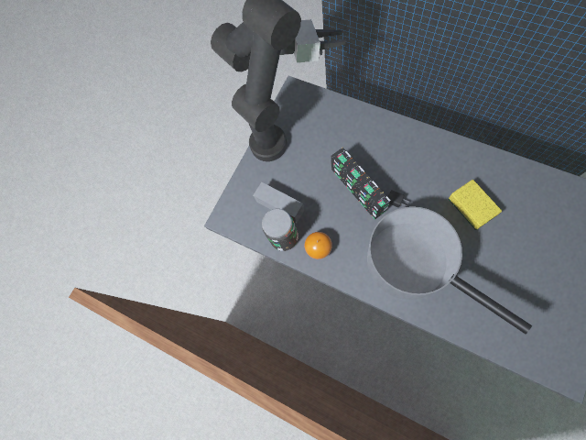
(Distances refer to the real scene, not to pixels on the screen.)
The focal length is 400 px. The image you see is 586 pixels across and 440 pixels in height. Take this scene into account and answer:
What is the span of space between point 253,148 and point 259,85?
250 mm

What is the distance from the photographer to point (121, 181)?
1.916 metres

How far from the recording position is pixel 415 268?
38.61 inches

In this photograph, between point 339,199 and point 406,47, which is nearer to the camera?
point 339,199

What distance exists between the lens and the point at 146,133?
1.984 m

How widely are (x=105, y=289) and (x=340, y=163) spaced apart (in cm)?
129.0

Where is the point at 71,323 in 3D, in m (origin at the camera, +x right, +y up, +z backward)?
(-0.958, -0.446, -1.731)

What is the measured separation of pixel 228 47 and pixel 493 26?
2.264ft

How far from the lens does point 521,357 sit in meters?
0.899

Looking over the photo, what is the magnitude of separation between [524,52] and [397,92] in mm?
456

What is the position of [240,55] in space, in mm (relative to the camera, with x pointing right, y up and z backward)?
(-123, 383, -933)

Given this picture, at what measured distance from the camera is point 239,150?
6.219ft

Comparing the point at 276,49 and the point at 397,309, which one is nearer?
the point at 276,49

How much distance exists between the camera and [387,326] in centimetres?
158.2

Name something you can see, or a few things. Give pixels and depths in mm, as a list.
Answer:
- sponge [474, 204]: 978 mm
- jar [280, 229]: 914 mm
- pot [423, 259]: 985 mm
- box [359, 183]: 980 mm

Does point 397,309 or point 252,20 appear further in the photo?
point 397,309

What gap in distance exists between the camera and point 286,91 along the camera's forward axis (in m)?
1.181

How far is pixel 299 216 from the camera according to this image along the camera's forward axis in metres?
1.051
